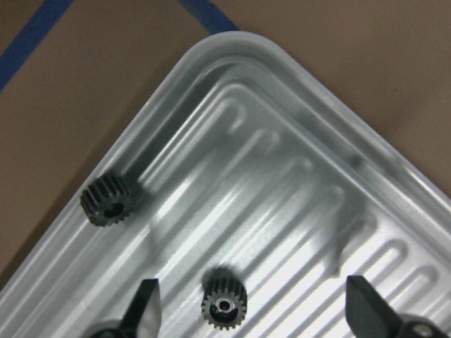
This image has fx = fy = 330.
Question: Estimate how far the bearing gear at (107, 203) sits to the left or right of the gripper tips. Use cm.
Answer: left by 6.2 cm

